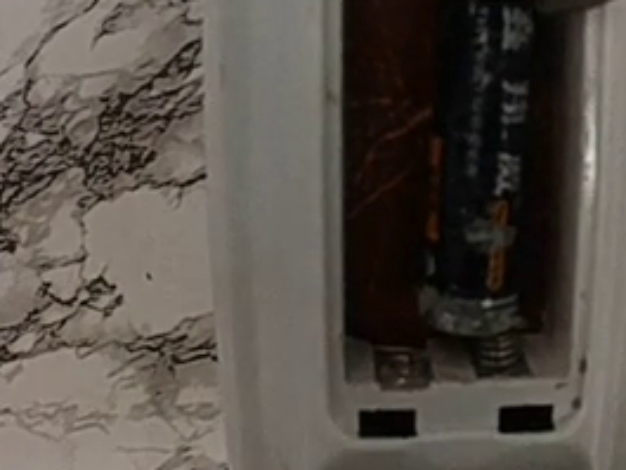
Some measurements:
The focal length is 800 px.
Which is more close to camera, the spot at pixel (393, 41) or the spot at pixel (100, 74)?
spot at pixel (393, 41)

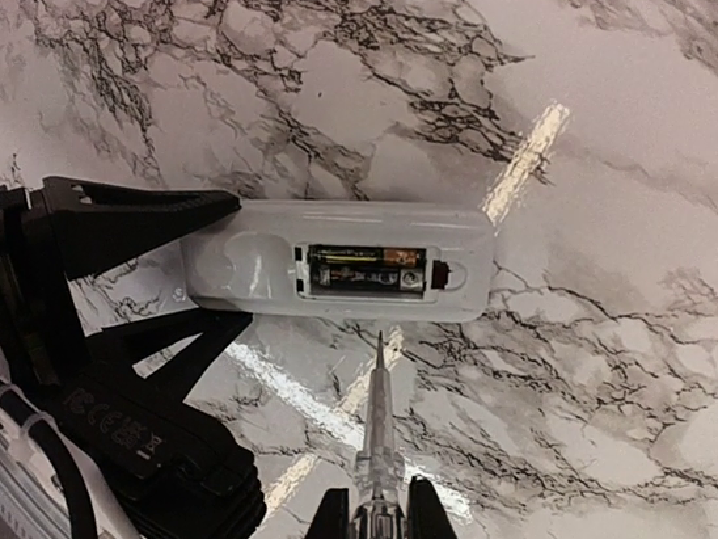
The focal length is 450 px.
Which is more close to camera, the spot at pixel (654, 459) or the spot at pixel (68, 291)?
spot at pixel (68, 291)

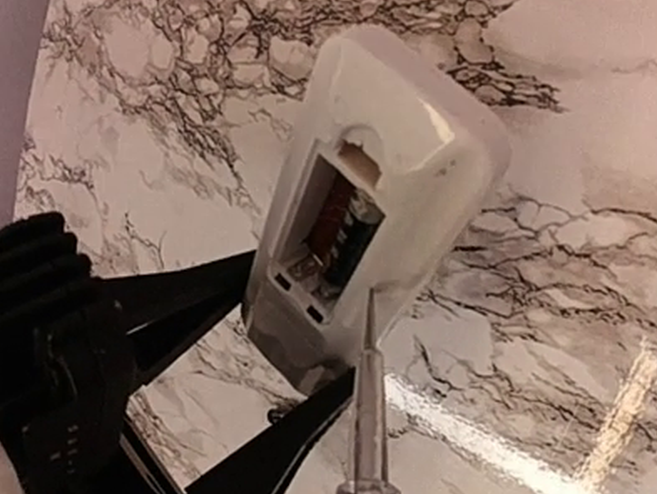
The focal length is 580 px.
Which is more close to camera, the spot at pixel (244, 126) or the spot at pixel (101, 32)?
spot at pixel (244, 126)

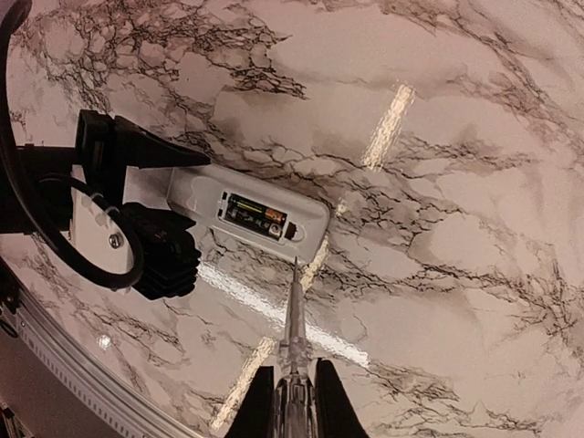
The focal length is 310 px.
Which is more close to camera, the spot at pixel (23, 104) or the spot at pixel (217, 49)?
spot at pixel (217, 49)

